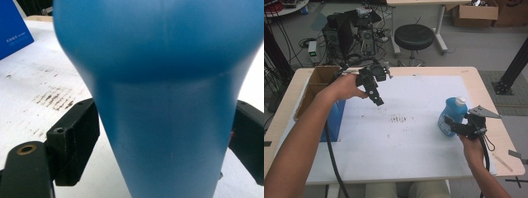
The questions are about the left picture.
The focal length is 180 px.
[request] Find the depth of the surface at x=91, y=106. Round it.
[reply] Approx. 4 inches
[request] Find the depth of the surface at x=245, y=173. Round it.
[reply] Approx. 6 inches
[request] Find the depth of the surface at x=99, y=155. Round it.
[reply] Approx. 8 inches
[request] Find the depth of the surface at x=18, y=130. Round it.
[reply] Approx. 10 inches
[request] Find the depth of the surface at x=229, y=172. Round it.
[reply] Approx. 6 inches
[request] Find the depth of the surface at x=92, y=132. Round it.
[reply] Approx. 4 inches
